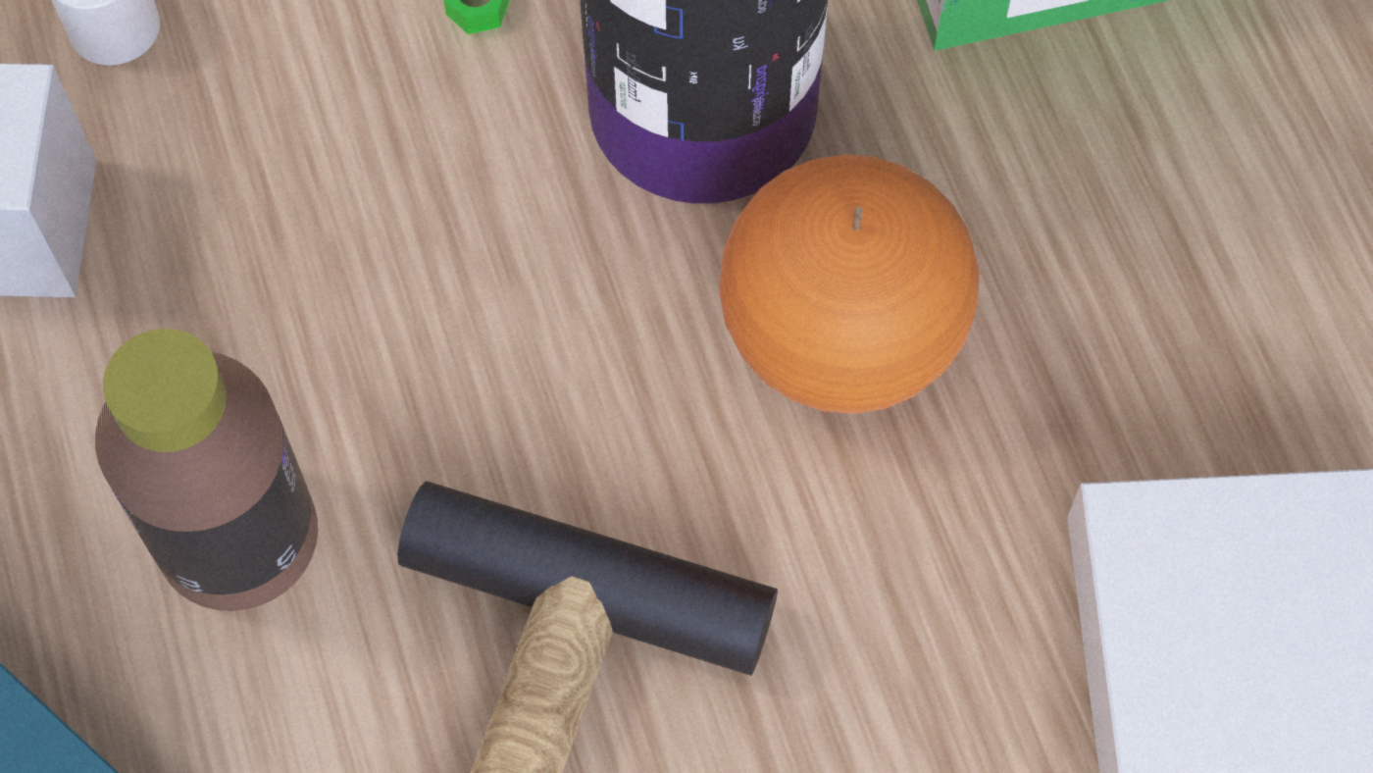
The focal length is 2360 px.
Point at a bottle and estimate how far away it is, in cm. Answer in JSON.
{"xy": [204, 471], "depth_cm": 63.1}
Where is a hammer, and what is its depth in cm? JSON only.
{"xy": [574, 611], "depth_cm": 68.3}
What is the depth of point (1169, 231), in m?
0.76
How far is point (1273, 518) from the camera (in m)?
0.69
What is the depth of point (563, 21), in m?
0.80
